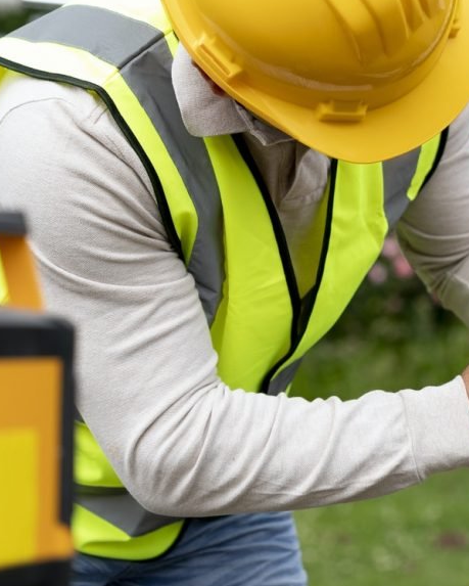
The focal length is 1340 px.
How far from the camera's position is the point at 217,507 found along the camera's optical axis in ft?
6.23

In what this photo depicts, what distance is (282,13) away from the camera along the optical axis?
175 cm

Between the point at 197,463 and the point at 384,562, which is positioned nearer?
the point at 197,463

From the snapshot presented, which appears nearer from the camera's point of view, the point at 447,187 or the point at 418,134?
the point at 418,134

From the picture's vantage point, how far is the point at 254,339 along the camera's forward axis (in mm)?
2119

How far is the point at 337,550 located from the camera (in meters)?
5.39

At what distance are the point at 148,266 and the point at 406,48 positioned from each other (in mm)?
467

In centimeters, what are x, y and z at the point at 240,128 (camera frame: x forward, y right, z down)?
(193, 1, -24)

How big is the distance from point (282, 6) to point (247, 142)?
0.98 ft

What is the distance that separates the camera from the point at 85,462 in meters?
2.18

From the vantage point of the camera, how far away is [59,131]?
72.7 inches

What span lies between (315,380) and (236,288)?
4939mm

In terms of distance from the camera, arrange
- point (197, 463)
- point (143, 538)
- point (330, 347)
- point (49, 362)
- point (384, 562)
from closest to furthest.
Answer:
1. point (49, 362)
2. point (197, 463)
3. point (143, 538)
4. point (384, 562)
5. point (330, 347)

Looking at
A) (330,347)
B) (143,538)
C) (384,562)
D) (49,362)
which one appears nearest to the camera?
(49,362)

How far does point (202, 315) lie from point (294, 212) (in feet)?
0.94

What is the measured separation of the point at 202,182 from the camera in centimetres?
194

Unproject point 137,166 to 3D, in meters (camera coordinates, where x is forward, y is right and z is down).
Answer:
(1.87, -0.14, -0.18)

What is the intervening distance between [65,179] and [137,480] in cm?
43

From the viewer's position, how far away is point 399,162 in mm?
2214

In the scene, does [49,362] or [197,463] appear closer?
[49,362]

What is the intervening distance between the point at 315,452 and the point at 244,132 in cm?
49

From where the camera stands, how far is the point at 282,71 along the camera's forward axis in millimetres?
1802

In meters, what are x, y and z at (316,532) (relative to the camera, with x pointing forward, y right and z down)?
(5.59, 0.34, 1.00)
